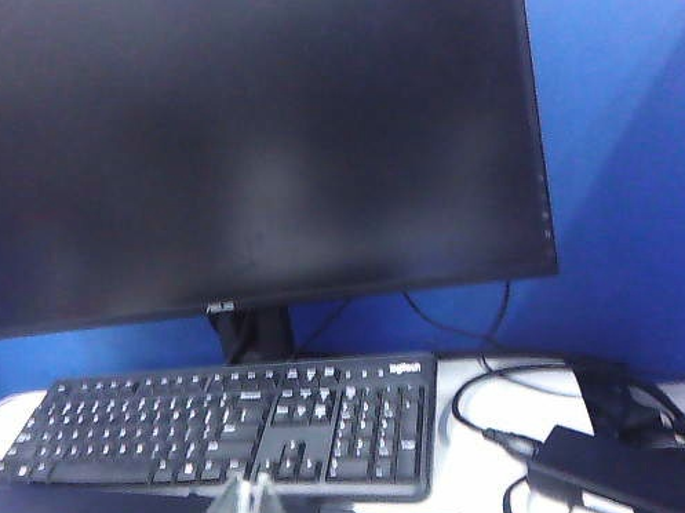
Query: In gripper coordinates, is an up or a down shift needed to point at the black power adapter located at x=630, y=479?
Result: down
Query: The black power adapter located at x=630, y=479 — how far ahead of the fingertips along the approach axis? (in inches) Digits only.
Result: 8.9
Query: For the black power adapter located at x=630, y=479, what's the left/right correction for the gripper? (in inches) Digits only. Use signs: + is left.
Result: -9.0
